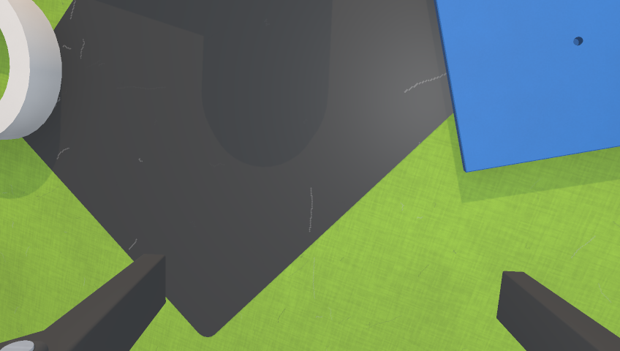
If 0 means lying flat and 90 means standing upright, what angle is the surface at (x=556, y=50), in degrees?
about 0°

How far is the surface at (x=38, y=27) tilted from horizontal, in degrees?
about 90°

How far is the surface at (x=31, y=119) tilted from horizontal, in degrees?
about 90°

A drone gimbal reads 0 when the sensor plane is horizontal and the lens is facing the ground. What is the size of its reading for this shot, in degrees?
about 16°

